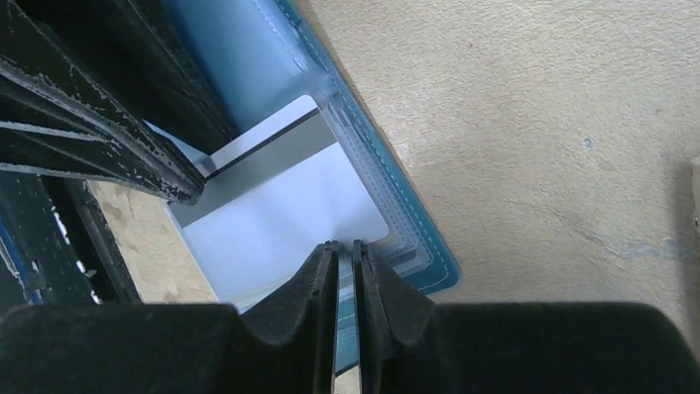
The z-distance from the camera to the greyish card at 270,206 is 16.3 cm.
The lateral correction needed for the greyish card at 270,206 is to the left.
